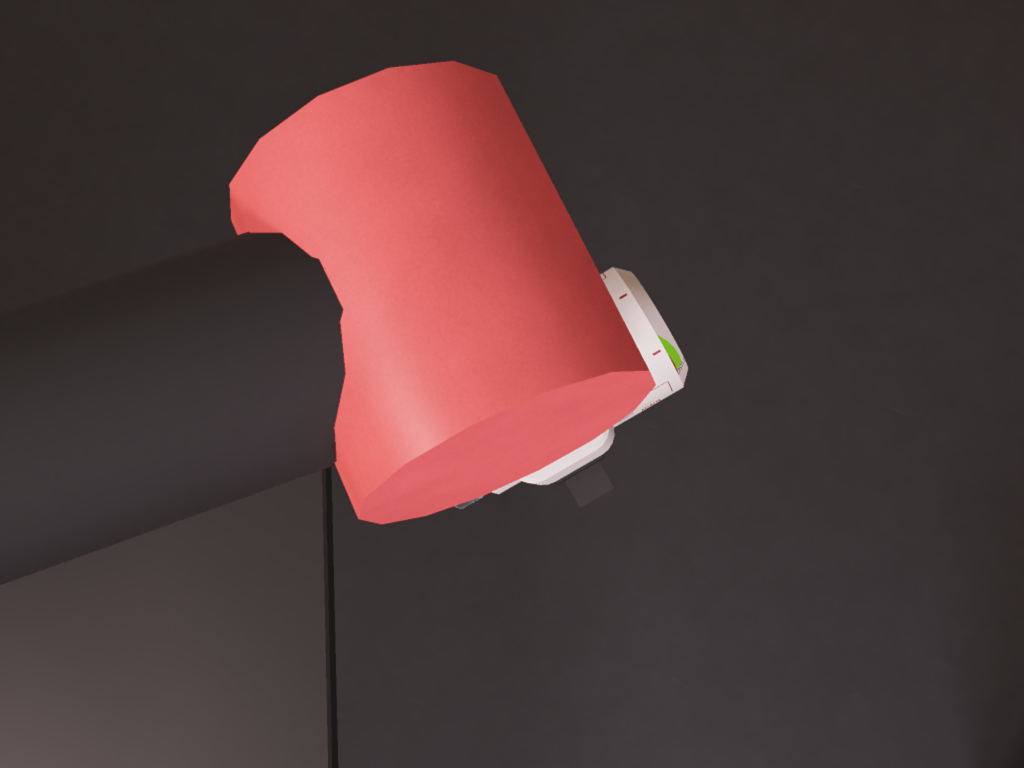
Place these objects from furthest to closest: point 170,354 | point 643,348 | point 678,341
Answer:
point 678,341
point 643,348
point 170,354

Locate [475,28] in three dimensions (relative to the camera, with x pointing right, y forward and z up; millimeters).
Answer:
(-53, 1678, 521)

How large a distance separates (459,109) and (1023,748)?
137.6cm

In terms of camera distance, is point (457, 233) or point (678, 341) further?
point (678, 341)

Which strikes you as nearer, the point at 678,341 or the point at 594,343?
the point at 594,343

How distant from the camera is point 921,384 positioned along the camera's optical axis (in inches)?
59.99

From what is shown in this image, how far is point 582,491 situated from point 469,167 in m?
0.217

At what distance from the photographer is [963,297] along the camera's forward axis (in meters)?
1.560

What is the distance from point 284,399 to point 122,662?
0.458m

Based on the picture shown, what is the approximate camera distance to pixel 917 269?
61.87 inches

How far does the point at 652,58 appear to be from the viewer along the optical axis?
1.665 meters

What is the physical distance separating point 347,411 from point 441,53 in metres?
1.480

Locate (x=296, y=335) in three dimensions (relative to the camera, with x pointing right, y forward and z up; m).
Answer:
(-0.050, 0.265, 0.011)

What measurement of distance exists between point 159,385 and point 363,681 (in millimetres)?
1211

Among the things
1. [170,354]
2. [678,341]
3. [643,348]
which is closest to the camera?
[170,354]

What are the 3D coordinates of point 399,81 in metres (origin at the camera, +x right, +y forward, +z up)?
(-0.027, 0.276, 0.073)

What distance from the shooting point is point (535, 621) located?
1.431 metres

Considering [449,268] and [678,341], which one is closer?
[449,268]

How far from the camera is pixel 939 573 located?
1451 mm

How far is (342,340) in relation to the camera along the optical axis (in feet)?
0.877

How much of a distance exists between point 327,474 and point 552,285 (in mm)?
459

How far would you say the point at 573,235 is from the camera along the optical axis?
0.938 ft

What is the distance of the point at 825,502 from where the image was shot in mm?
1477
